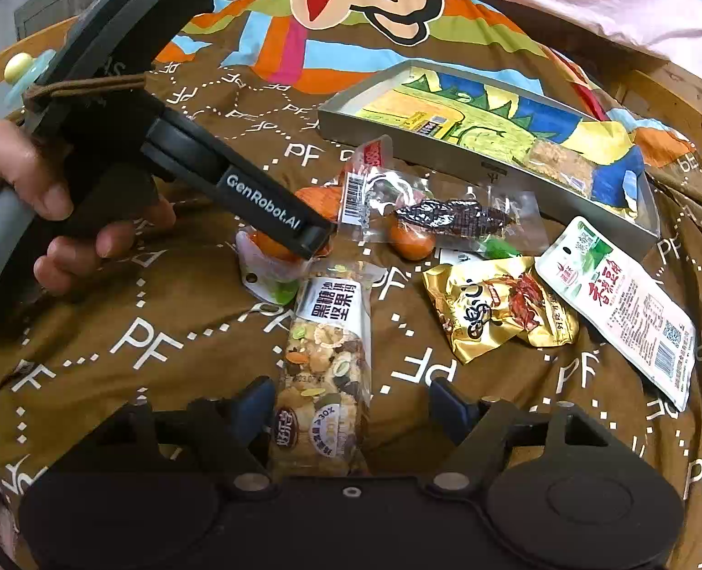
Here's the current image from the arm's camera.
1. what depth is pixel (226,389) at
6.2 inches.
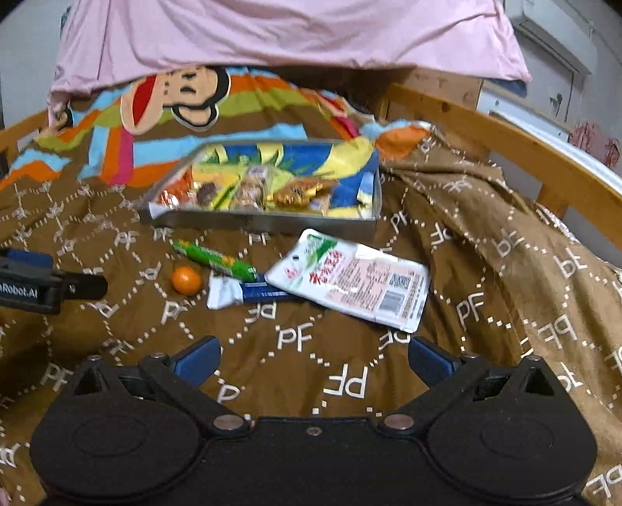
2. what depth is pixel (190,118) at
22.5 inches.
